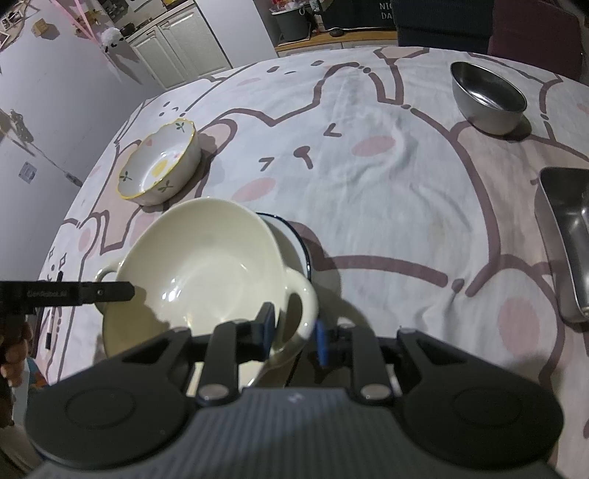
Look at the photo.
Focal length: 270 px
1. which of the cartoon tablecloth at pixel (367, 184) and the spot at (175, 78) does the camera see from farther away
the spot at (175, 78)
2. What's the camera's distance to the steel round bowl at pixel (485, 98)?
253 mm
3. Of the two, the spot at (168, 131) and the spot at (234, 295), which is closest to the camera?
the spot at (234, 295)
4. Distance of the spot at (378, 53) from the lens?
365 mm
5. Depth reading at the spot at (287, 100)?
366 mm
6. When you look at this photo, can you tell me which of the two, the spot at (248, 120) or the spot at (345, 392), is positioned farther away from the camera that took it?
the spot at (248, 120)
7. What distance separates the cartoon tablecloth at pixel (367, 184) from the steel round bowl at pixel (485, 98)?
225 mm
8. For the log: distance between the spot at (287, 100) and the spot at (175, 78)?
2548 mm
